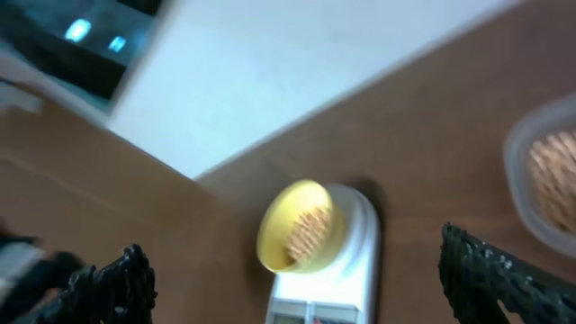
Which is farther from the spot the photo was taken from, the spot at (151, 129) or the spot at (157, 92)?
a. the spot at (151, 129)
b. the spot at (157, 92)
a
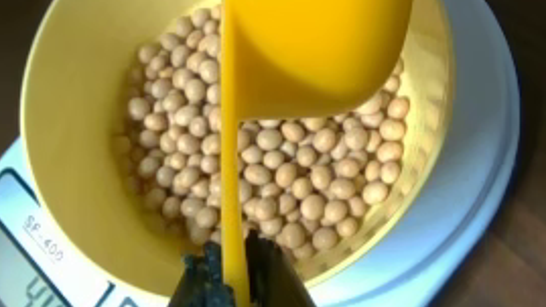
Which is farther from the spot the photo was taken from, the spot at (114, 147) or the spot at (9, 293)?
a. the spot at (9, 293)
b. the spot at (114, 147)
a
